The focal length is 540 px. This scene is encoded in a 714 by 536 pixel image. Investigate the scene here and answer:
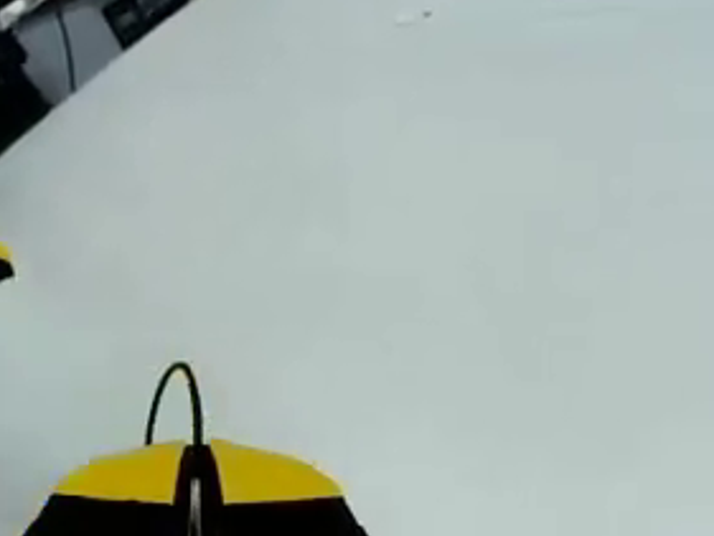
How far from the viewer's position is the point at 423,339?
0.220 metres

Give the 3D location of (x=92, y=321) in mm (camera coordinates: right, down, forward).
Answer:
(-147, 34, 279)

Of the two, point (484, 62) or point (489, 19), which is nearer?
point (484, 62)

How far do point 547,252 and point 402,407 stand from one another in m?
0.093

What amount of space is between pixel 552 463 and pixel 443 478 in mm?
38

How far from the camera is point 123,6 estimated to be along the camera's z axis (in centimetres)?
178.8

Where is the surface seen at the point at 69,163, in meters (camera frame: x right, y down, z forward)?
(-0.268, -0.095, 0.446)

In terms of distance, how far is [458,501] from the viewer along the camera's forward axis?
16.9 cm

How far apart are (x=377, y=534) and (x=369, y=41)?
0.392 metres

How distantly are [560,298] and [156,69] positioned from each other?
53.6cm

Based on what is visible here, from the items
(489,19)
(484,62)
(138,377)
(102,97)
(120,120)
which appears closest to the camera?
(138,377)

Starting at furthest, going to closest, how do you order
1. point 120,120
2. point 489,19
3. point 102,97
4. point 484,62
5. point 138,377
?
point 102,97 > point 120,120 > point 489,19 > point 484,62 > point 138,377

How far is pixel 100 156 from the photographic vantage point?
438 mm

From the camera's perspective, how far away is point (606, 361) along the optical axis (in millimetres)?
188

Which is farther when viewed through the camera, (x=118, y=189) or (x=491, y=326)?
(x=118, y=189)

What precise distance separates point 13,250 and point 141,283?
0.525 ft

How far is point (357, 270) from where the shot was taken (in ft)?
0.846

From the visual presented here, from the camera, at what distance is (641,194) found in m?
0.235

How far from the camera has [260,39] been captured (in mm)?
526

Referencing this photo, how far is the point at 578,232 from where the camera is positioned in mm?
234

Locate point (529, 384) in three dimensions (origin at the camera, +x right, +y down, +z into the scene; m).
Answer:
(0.066, 0.044, 0.193)

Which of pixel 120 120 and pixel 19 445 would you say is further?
pixel 120 120

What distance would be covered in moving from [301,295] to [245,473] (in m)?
0.162
